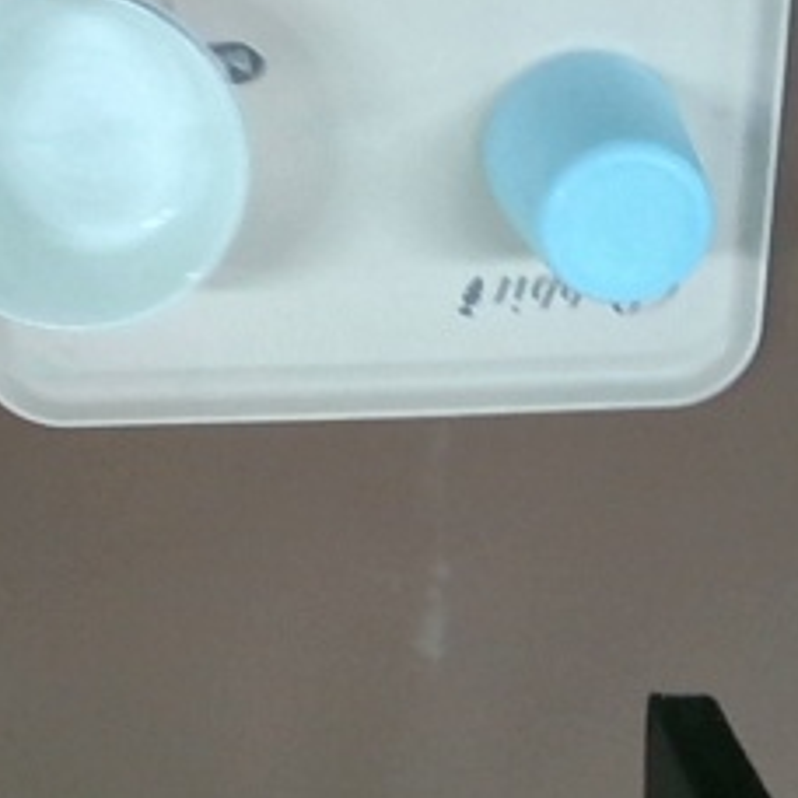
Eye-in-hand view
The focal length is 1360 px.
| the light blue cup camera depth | 42.5 cm |
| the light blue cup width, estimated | 6.3 cm |
